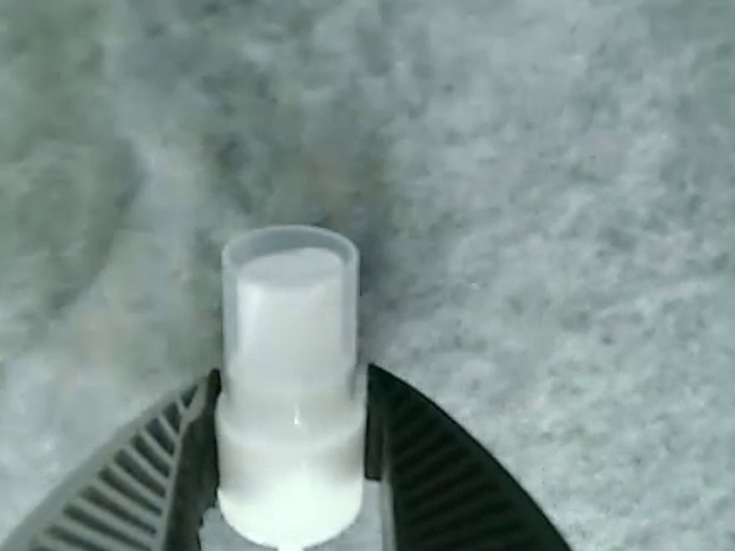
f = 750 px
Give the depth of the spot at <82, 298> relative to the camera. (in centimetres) 12.6 centimetres
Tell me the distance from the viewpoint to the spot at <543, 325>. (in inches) 5.4 inches
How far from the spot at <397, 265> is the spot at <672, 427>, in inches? 2.7 inches
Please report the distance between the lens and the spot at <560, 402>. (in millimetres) 147 millimetres
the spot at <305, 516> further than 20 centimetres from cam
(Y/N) N
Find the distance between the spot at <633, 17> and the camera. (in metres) 0.111 metres
